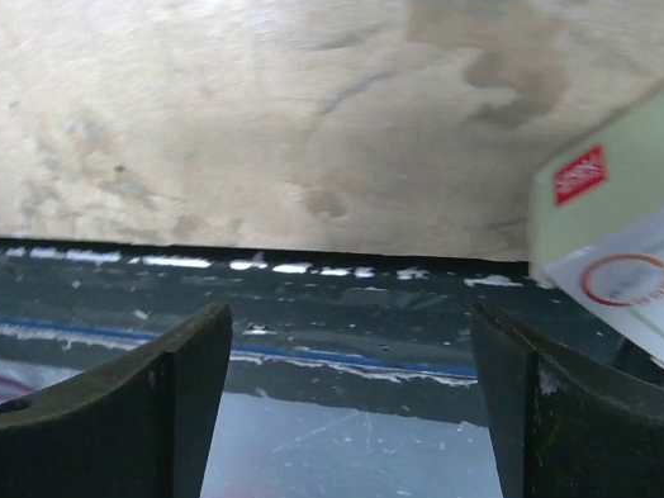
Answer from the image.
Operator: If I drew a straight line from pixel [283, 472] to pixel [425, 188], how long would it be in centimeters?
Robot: Roughly 32.0 centimeters.
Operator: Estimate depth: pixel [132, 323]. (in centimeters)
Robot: Roughly 24.3 centimeters.
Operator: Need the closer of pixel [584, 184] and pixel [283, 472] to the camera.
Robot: Pixel [584, 184].
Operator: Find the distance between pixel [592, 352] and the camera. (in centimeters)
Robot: Roughly 17.4 centimeters.
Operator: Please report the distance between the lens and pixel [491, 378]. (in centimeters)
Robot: Roughly 12.9 centimeters.
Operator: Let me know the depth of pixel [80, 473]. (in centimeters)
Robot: Roughly 7.0 centimeters.
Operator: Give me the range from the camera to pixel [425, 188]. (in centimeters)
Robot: Roughly 13.9 centimeters.
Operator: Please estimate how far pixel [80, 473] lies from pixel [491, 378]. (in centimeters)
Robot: Roughly 9.8 centimeters.
